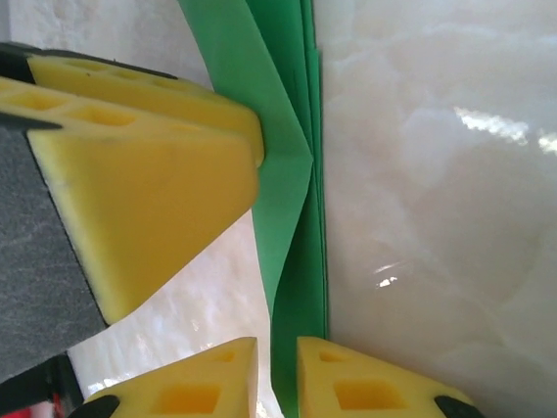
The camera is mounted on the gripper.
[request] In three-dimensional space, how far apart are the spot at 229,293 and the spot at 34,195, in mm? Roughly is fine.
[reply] 83 millimetres
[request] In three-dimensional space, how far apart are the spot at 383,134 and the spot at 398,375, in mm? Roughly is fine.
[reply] 46 millimetres
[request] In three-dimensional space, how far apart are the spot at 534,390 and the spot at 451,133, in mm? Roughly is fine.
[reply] 44 millimetres
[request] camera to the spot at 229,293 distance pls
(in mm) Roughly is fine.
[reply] 129 millimetres
